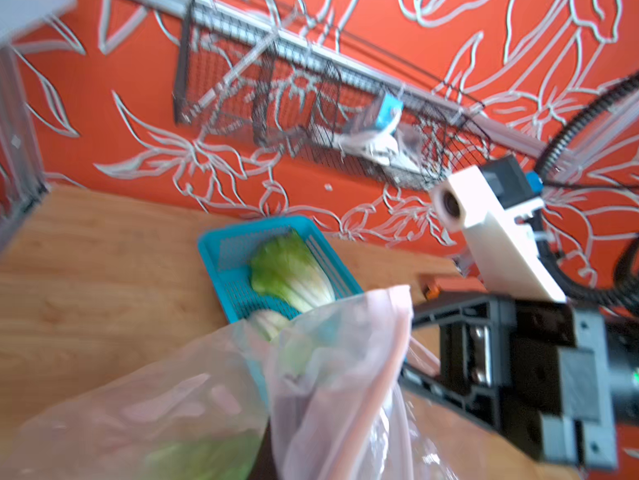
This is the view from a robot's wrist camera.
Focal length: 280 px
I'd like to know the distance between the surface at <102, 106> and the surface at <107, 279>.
roughly 11.2 inches

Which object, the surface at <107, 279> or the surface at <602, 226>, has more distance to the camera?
the surface at <602, 226>

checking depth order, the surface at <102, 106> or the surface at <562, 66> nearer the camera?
the surface at <102, 106>

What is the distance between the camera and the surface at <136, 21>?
roughly 15.4 inches

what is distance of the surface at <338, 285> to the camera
roughly 22.9 inches

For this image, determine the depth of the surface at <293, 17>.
roughly 16.8 inches

